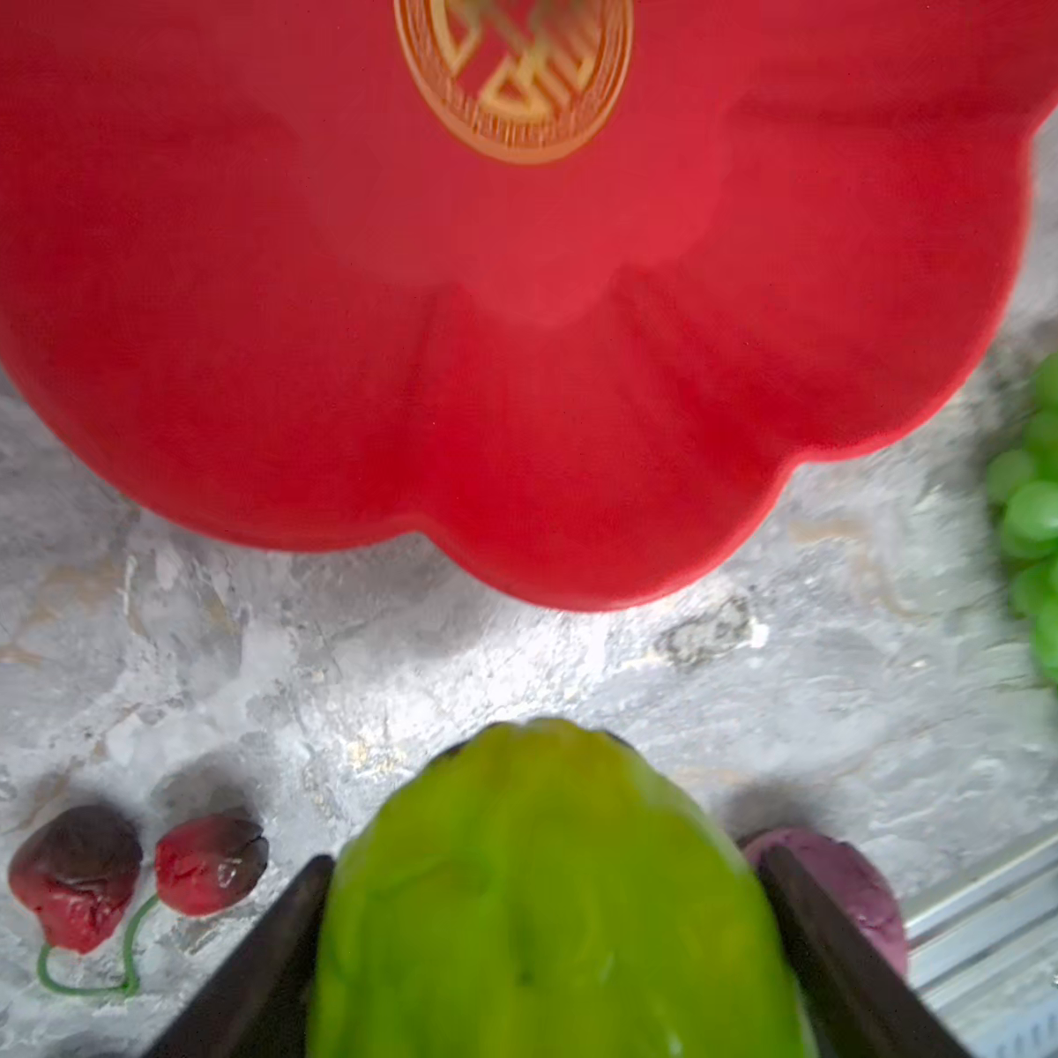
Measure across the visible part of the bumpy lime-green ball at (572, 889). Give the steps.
True size ≈ 5.8 cm
Endpoints: (331, 889), (761, 889)
Size in the image = 761 − 331 = 430 px
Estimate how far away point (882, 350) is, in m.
0.148
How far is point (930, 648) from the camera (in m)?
0.231
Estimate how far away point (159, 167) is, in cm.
11.7
